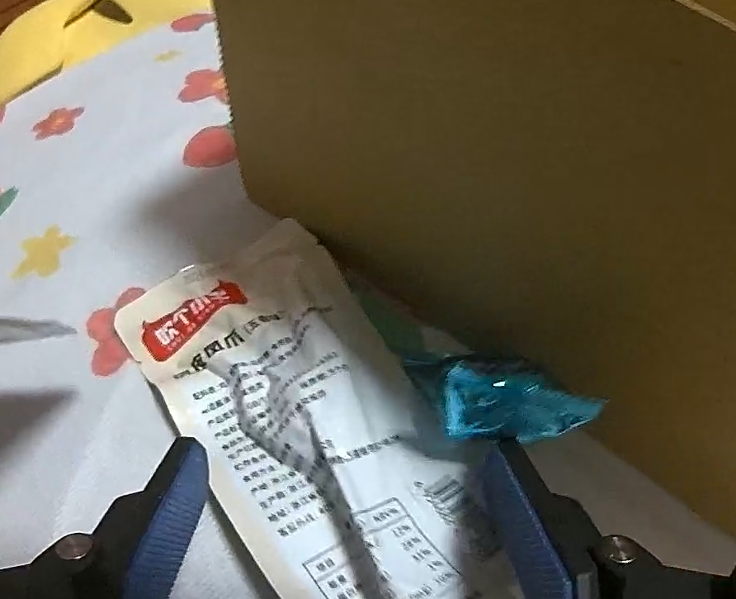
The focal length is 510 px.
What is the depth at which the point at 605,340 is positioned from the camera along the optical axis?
0.373 ft

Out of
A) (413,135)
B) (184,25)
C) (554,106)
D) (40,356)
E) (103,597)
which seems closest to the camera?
(103,597)

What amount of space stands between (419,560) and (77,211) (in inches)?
7.60

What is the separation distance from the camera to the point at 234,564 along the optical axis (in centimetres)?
11.6

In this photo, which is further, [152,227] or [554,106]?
[152,227]

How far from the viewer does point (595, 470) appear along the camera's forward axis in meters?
0.14

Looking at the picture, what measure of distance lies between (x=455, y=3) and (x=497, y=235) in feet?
0.18

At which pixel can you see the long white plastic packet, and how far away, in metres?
(335, 471), 0.115 metres

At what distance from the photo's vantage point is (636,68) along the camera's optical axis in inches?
2.67

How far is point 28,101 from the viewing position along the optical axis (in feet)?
0.86

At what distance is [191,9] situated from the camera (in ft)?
1.65

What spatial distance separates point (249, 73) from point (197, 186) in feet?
0.25

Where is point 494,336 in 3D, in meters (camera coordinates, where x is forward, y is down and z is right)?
(0.145, 0.011, 0.037)

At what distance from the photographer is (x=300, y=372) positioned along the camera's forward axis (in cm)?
13.3

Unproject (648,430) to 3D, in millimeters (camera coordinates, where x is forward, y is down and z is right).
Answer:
(120, 35, 77)

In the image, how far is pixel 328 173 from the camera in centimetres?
14.9

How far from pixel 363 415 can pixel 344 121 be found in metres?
0.08

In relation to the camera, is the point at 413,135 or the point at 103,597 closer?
the point at 103,597

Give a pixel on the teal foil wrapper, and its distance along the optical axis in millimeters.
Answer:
(496,405), 119 millimeters
